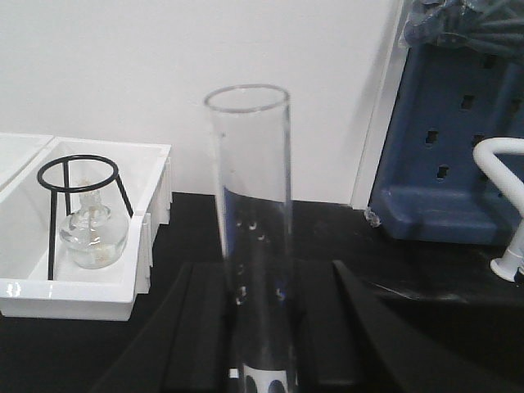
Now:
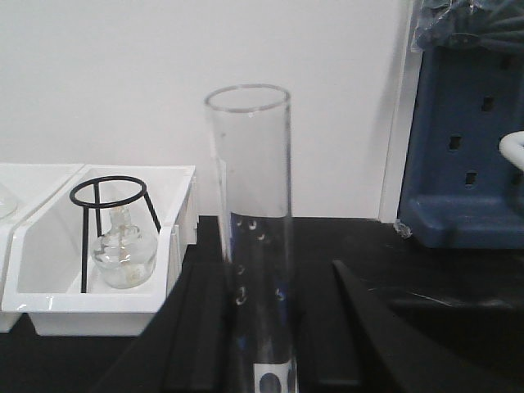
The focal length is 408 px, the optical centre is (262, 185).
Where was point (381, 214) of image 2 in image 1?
[353, 201]
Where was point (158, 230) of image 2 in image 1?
[130, 215]
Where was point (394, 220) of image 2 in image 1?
[365, 207]
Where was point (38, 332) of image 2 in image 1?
[3, 314]
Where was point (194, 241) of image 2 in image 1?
[166, 221]
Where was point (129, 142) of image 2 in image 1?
[102, 113]
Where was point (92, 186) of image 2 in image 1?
[61, 165]
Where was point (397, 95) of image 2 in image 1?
[380, 85]
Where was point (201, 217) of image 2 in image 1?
[174, 194]
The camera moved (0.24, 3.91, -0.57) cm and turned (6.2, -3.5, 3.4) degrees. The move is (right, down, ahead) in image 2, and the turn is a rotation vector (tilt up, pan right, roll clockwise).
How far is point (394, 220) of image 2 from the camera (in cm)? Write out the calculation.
Match in image 1: (365, 207)
Lens distortion: small
Without the rotation = (365, 207) rotated by (-6.2, 3.5, -3.4) degrees = (396, 245)
Shift in y = 245 − 220 = 25 px
Pixels from centre = 245 − 185 = 60 px
Depth = (focal length × move down − pixels from centre × move ahead) ÷ shift = (408 × 3.91 − 60 × (-0.57)) ÷ 25 = (1595.28 − (-34.2)) ÷ 25 = 1629.48 ÷ 25 = 65.2 cm
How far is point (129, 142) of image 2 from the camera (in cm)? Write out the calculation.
Match in image 1: (102, 113)
Lens distortion: small
Without the rotation = (102, 113) rotated by (-6.2, 3.5, -3.4) degrees = (129, 167)
Shift in y = 167 − 142 = 25 px
Pixels from centre = 167 − 185 = -18 px
Depth = (focal length × move down − pixels from centre × move ahead) ÷ shift = (408 × 3.91 − (-18) × (-0.57)) ÷ 25 = (1595.28 − 10.26) ÷ 25 = 1585.02 ÷ 25 = 63.4 cm
